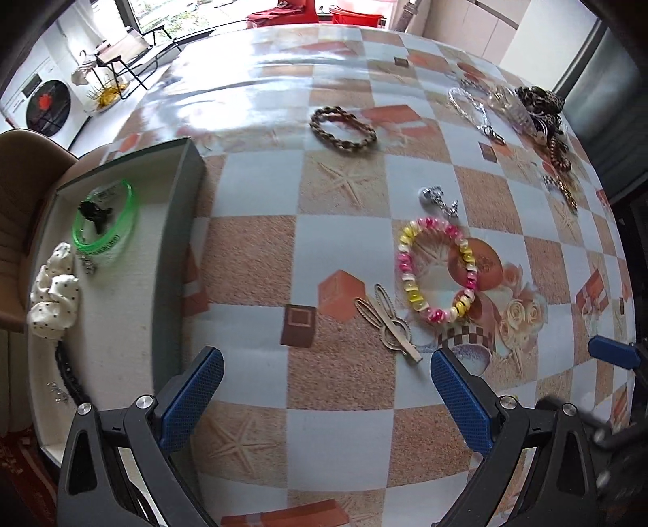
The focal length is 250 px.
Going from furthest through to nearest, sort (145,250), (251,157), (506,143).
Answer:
(506,143) > (251,157) > (145,250)

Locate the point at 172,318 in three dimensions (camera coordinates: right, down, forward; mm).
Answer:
(-98, 26, 136)

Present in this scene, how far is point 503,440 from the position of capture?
4.7cm

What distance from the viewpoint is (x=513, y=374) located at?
0.466ft

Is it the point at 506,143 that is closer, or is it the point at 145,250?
the point at 145,250

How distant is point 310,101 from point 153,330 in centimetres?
24.0

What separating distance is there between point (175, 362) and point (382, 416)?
0.14m

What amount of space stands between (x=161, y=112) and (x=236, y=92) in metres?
0.10

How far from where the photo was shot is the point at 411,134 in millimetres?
197

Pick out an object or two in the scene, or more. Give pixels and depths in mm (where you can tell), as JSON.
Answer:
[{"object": "grey tray", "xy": [170, 260], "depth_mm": 137}, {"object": "white dotted scrunchie", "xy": [55, 298]}, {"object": "pink-and-yellow bead bracelet", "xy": [440, 270]}, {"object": "leopard-print scrunchie", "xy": [541, 101]}, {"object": "small silver charm", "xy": [440, 199], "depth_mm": 175}, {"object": "silver chain", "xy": [474, 112]}]

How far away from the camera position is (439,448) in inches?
5.08

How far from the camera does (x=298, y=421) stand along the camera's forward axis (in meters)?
0.14

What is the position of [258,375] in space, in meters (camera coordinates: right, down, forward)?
(-0.042, 0.061, 0.142)

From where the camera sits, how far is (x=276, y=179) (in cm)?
17.9

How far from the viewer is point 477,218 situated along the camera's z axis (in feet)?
0.57

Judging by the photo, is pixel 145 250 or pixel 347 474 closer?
pixel 347 474

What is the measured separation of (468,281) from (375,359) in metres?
0.09

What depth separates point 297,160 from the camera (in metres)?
0.18
